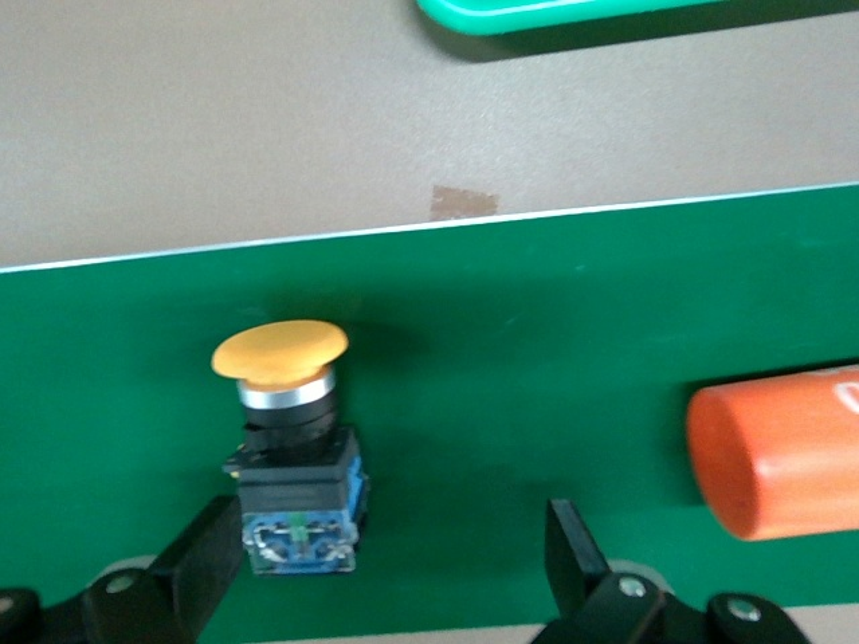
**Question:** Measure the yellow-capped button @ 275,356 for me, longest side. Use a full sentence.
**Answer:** Physically, the yellow-capped button @ 275,356 is about 3.8 centimetres in length.

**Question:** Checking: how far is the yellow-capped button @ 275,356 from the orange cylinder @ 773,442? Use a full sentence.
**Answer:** The estimated distance from the orange cylinder @ 773,442 to the yellow-capped button @ 275,356 is 14.4 centimetres.

